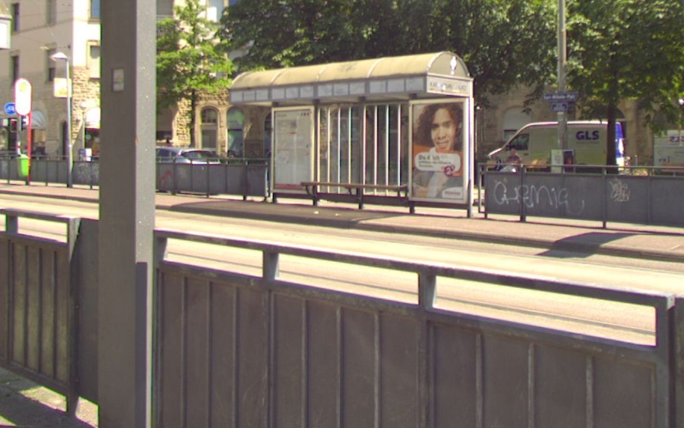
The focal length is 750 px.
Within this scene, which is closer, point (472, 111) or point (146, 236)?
point (146, 236)

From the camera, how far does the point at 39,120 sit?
150 ft

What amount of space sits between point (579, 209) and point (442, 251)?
287 cm

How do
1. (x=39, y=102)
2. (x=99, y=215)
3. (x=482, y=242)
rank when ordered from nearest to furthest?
(x=482, y=242) < (x=99, y=215) < (x=39, y=102)

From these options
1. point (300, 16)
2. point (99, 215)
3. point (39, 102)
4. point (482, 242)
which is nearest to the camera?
point (482, 242)

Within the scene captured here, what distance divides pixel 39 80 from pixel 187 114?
971 centimetres

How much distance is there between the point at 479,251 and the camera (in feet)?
34.2

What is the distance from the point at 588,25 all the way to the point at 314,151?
1217cm

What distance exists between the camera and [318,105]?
51.9 ft

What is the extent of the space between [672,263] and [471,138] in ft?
15.7

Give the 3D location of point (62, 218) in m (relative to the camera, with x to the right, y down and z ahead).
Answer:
(-5.75, 0.09, 15.45)

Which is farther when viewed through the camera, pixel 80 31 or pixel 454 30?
pixel 80 31

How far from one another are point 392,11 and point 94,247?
66.9 ft

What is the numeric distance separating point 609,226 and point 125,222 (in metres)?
8.95

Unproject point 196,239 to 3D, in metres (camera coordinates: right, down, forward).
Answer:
(-2.31, 0.37, 11.92)

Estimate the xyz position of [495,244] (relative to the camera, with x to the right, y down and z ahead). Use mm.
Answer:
(2227, 414, 10924)

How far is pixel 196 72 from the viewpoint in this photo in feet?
133

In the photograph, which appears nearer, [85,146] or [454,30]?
[454,30]

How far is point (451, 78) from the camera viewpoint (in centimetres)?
1277

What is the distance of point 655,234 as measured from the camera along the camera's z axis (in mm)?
10968

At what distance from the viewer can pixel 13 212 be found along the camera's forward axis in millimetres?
4010

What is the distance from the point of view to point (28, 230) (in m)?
13.3

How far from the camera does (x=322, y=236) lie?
1232 centimetres
